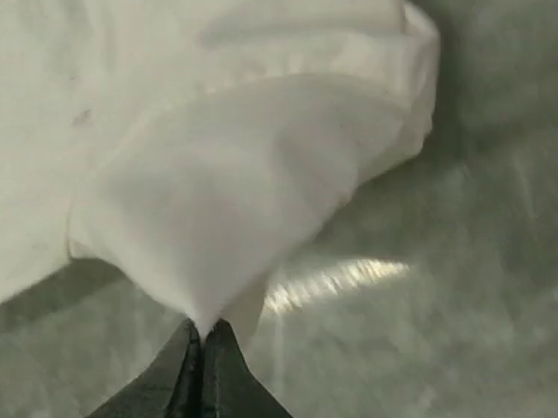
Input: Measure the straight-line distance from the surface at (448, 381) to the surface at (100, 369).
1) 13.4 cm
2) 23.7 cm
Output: 2) 23.7 cm
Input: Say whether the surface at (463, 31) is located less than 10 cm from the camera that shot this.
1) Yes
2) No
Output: 2) No
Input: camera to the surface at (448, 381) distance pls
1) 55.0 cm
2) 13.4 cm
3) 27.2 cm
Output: 3) 27.2 cm
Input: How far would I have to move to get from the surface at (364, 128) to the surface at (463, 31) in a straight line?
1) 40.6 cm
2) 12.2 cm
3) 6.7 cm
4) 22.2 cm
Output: 3) 6.7 cm
